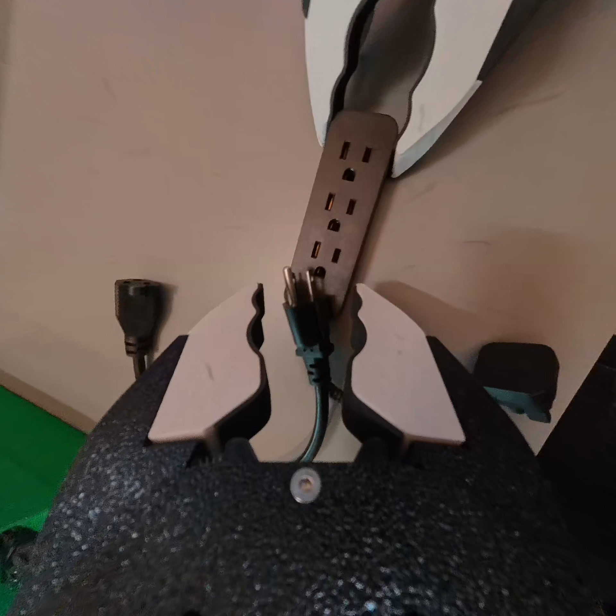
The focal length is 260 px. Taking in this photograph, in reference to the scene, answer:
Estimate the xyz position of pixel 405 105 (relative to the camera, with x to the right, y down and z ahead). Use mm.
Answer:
(60, -124, 159)

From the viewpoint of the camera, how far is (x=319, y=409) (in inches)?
6.54

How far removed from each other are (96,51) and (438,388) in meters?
0.339

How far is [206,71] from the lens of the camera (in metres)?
0.188

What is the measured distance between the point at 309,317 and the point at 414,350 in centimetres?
6.5

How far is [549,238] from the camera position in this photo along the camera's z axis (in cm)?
14.7

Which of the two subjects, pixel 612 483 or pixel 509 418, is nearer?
pixel 509 418

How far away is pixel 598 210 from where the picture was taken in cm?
14.1

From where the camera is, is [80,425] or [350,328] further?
[80,425]

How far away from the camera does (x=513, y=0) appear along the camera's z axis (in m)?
0.092

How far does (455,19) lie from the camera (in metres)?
0.100

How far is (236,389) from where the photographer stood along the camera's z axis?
0.072 meters

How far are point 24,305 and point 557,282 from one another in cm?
44.3

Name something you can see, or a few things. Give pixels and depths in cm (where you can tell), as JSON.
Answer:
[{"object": "power strip", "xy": [346, 213], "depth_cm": 15.0}, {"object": "flat black plug", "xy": [520, 370], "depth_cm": 13.2}, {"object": "pale table", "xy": [133, 166], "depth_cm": 21.2}, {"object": "black cord socket", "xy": [138, 310]}]

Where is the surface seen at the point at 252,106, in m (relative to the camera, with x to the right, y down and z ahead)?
(-0.039, -0.142, 0.182)

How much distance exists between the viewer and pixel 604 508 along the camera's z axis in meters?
0.175

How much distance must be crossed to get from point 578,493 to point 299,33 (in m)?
0.364

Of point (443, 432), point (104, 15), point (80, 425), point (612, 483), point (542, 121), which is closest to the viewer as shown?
point (443, 432)
